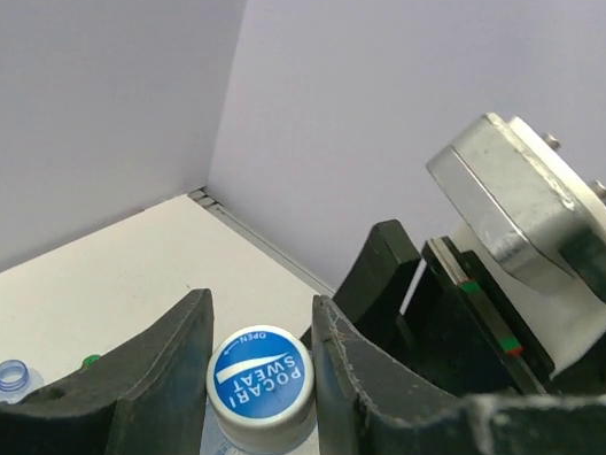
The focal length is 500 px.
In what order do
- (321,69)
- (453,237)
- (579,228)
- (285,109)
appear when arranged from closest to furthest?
(579,228) → (453,237) → (321,69) → (285,109)

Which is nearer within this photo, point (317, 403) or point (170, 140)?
point (317, 403)

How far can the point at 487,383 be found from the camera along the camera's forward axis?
6.23 inches

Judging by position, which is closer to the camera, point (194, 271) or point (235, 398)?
point (235, 398)

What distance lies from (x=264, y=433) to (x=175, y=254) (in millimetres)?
830

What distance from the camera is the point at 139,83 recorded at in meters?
0.800

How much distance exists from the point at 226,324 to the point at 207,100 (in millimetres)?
437

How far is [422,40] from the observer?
0.766 m

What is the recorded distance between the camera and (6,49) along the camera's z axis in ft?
1.938

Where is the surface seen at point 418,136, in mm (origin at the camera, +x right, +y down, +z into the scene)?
(186, -147, 819)

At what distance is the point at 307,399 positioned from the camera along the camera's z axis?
4.81 inches

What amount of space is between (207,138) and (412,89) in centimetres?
44.7

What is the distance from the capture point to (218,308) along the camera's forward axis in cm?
84.5

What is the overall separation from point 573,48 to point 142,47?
0.611m

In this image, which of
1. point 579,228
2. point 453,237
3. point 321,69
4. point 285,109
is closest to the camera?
point 579,228

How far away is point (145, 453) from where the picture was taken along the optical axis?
0.240 feet

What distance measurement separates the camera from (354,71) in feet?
2.766

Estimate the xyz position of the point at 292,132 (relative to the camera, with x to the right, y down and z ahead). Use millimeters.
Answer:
(-22, -179, 952)

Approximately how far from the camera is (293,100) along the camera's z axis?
3.047 feet

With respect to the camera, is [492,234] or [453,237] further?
[453,237]

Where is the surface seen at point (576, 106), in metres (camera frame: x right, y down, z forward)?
(0.367, -0.162, 0.686)

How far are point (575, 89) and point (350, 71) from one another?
1.106 ft

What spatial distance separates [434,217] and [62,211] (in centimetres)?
62.5
